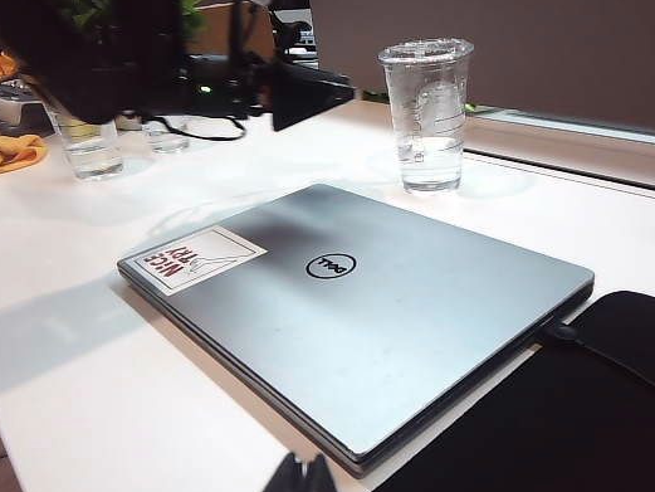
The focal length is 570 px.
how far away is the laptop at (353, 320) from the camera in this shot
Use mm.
Approximately 378 millimeters.
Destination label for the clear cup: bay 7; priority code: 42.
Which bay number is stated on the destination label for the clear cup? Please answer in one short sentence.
The destination label states bay 7.
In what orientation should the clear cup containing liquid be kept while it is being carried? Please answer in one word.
Upright
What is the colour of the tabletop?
White
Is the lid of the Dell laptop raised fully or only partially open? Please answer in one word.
Closed
